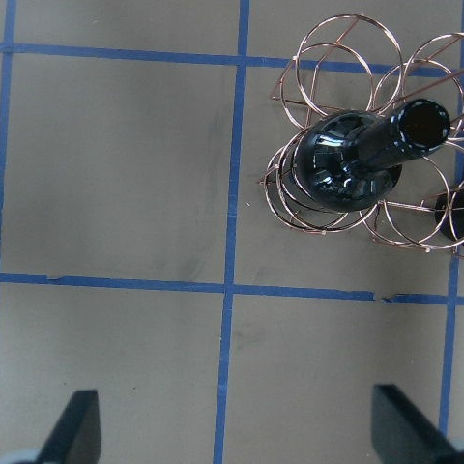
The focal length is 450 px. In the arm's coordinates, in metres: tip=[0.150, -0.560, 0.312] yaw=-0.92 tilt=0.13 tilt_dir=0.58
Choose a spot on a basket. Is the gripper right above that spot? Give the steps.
Basket: at (327, 208)
Spot straight below the gripper: (209, 299)
Gap right in the image ≈ 0.082 m
Gap up in the image ≈ 0.081 m
Image right, in the arm's axes = (cos(yaw), sin(yaw)) = (cos(-0.92), sin(-0.92)) = (0.606, -0.796)
Image up, in the arm's axes = (-sin(yaw), cos(yaw)) = (0.796, 0.606)
Move = gap right · image right + gap up · image up = 0.082 · (0.606, -0.796) + 0.081 · (0.796, 0.606) = (0.114, -0.016) m
Goal = tip + move = (0.150, -0.560) + (0.114, -0.016) = (0.264, -0.576) m
Distance to move = √(0.114² + (-0.016)²) = 0.115 m
Lined up (within 0.02 m)? 0.115 ≥ 0.02, so no
